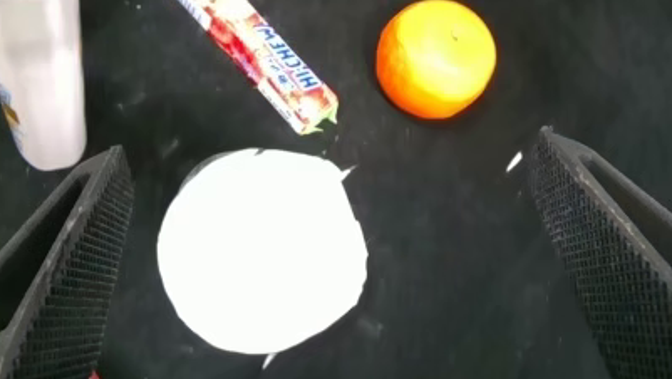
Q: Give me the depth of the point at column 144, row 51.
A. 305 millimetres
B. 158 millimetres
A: A
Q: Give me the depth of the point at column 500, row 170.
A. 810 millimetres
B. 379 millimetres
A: B
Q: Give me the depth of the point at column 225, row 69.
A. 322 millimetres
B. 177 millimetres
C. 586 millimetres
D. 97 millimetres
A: A
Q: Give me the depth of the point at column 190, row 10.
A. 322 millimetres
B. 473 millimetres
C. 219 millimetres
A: A
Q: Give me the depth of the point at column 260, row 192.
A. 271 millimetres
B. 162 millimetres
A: A
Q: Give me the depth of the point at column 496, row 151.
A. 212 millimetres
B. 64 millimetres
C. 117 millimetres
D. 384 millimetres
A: D
